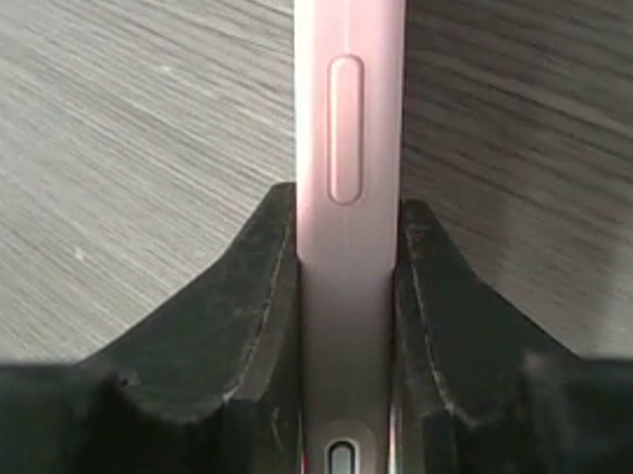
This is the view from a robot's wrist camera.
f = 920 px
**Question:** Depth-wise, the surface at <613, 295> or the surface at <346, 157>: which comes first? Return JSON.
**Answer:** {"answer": "surface at <346, 157>"}

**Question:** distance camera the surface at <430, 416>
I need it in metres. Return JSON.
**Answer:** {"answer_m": 0.064}

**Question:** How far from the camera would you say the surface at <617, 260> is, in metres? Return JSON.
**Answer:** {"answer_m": 0.158}

